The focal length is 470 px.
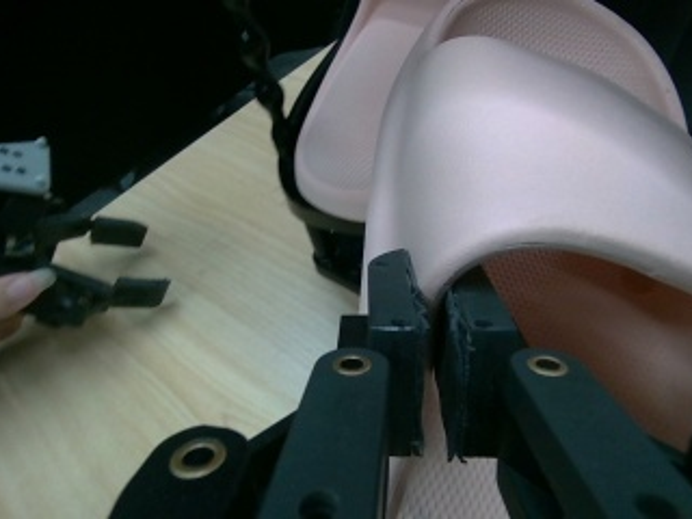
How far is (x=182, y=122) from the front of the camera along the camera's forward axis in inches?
53.51

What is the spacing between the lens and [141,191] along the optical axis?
49.2cm

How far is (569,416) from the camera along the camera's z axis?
57 millimetres

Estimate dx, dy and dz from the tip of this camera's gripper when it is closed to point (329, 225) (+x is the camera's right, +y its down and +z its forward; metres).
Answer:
(-0.025, -0.025, 0.145)

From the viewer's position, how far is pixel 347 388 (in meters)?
0.065

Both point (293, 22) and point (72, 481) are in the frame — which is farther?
point (293, 22)

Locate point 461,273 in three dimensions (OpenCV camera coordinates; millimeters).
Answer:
(23, 3, 90)

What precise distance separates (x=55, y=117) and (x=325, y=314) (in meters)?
1.056

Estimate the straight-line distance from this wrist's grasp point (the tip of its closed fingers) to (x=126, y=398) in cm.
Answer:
28.9

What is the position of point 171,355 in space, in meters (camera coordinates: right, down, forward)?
(-0.124, 0.069, 0.346)

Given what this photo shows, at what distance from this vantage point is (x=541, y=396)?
2.40 inches

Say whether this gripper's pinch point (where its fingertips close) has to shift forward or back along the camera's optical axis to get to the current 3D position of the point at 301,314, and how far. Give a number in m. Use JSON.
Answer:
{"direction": "forward", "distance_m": 0.234}

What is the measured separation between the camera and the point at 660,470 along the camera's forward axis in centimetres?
4.9

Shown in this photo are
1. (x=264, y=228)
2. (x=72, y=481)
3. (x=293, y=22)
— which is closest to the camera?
(x=72, y=481)

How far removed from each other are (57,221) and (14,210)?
4.7cm

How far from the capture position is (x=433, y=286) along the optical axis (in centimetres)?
9.1

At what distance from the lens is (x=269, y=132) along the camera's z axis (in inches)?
20.17

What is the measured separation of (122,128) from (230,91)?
0.339 metres

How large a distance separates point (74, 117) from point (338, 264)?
3.456 ft

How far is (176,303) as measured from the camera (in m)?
0.379

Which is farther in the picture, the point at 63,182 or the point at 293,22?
the point at 293,22

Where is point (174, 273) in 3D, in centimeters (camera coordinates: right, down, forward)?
(-14.2, 1.2, 40.3)

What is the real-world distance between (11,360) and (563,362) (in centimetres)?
42.7

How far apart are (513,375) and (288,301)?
0.297 metres

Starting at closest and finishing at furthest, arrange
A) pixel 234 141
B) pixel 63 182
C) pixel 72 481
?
pixel 72 481 → pixel 234 141 → pixel 63 182

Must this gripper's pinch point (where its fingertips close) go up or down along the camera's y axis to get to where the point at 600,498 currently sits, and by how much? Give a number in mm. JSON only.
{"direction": "down", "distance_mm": 18}
